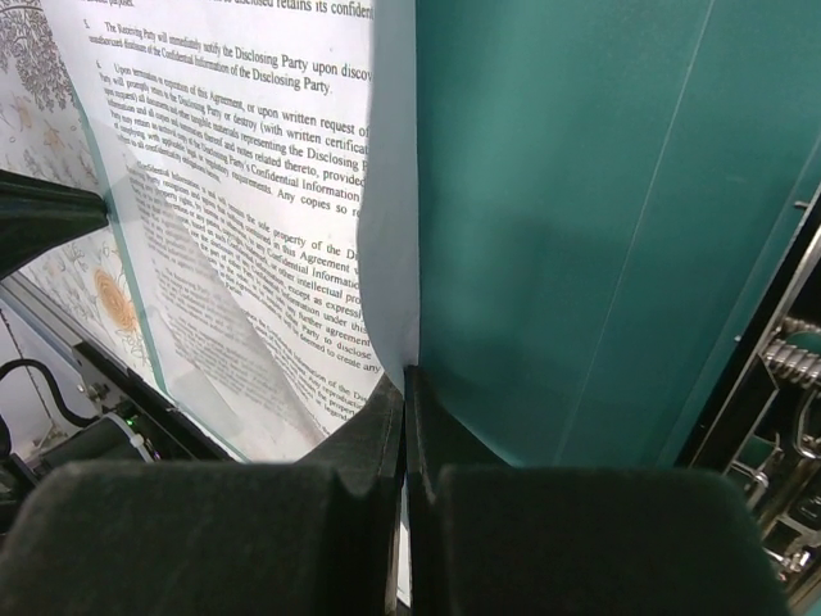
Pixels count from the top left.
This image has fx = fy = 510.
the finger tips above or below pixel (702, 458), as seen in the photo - above
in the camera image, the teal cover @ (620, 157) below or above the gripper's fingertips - above
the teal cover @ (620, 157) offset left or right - 1.5 inches right
